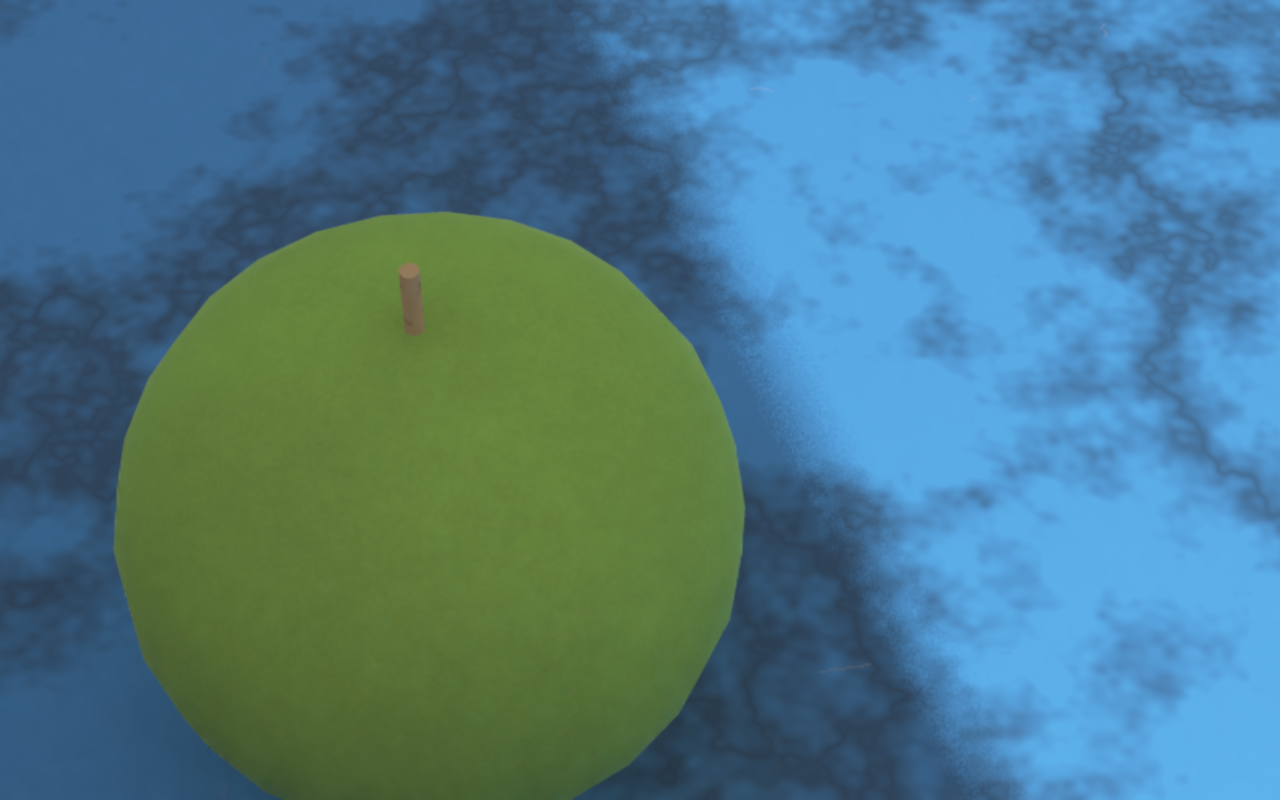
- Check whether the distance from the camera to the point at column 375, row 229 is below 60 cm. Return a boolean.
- true
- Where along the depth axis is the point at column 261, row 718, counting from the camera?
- around 30 cm
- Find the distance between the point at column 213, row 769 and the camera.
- around 34 cm
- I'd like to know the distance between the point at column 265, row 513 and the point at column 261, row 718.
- around 3 cm
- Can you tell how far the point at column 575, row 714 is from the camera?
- around 30 cm
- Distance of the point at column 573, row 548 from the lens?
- around 29 cm
